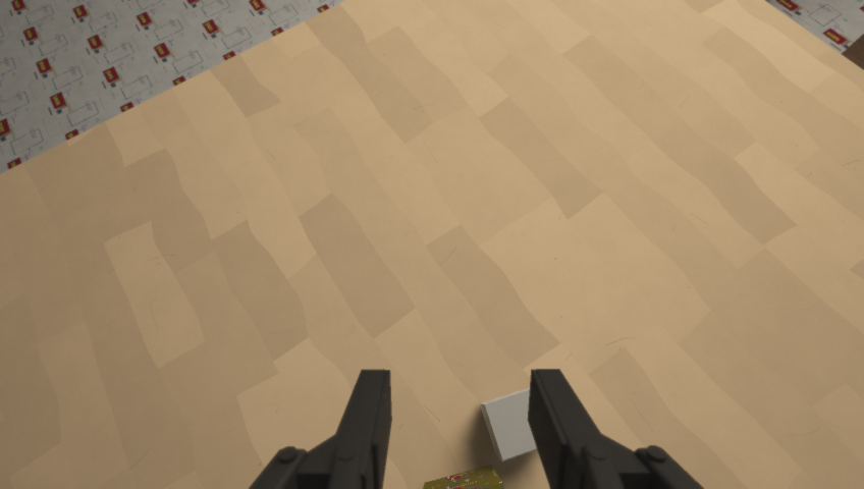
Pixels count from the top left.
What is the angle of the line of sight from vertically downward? About 21 deg
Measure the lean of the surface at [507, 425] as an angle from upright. About 90 deg
